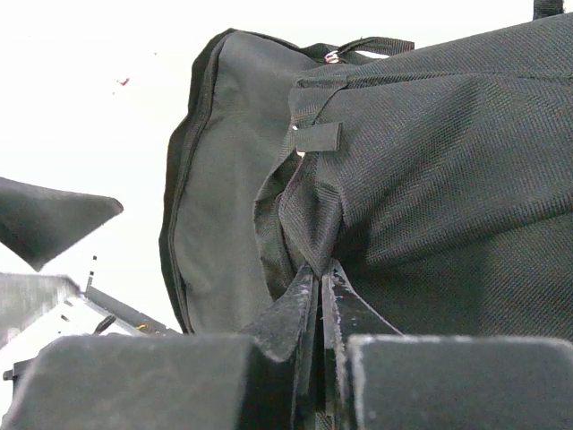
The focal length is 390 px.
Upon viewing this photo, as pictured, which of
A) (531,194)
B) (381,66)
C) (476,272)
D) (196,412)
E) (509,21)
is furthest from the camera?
(509,21)

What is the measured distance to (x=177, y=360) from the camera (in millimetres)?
34

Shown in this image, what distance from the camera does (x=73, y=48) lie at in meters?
0.747

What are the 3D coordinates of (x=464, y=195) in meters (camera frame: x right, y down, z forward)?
(0.063, -0.007, 0.132)

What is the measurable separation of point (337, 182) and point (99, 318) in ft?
2.076

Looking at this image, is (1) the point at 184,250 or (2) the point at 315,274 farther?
(1) the point at 184,250

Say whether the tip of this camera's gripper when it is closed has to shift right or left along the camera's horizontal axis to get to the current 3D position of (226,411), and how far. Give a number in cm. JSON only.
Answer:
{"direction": "left", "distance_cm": 1.8}

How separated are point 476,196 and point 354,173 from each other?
0.143 feet

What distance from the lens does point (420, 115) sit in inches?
5.27

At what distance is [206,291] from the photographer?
355mm

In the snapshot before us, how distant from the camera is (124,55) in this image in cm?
68.3

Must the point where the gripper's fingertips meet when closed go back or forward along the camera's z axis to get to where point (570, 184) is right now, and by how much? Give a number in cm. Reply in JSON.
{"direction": "back", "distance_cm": 3.4}

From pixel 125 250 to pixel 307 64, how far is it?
52.1cm

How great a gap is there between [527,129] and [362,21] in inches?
12.88

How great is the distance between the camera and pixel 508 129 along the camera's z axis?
0.125 metres

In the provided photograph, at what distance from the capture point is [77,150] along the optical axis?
76.9cm

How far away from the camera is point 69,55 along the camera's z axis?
743 mm

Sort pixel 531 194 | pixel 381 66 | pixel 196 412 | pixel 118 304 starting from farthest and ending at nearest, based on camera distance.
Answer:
pixel 118 304
pixel 381 66
pixel 531 194
pixel 196 412

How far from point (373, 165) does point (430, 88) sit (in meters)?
0.039

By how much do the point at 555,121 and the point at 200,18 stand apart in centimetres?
59.0

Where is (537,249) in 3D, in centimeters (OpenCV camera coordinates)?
(9.1, 1.2, 13.1)

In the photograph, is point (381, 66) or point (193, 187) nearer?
point (381, 66)

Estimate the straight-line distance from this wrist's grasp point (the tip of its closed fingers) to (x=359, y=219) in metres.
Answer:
0.026

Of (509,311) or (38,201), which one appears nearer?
(509,311)

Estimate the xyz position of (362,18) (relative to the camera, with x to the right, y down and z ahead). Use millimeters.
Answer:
(80, -206, 400)

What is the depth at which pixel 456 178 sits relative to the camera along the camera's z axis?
13.3 cm

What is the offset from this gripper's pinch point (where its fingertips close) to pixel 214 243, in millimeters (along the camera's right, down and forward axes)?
(-77, 5, 203)
